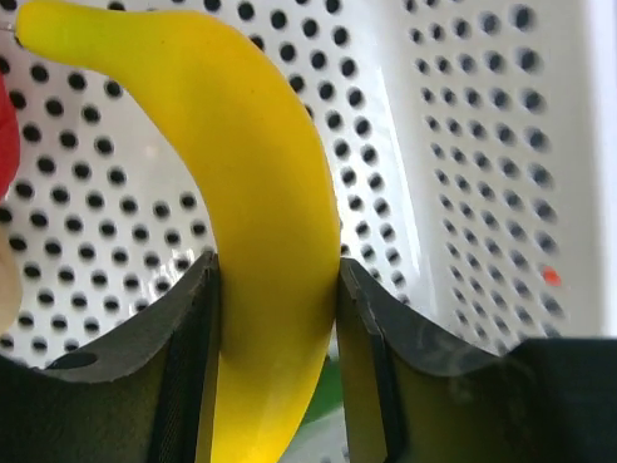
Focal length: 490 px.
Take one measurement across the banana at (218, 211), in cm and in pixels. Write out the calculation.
True size ≈ 11.8 cm
Edge pixels: (138, 13), (303, 417)
Size in the image = √((303 - 138)² + (417 - 13)²) = 436 px
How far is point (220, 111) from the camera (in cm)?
11.2
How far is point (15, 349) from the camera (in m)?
0.189
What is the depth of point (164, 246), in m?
0.191
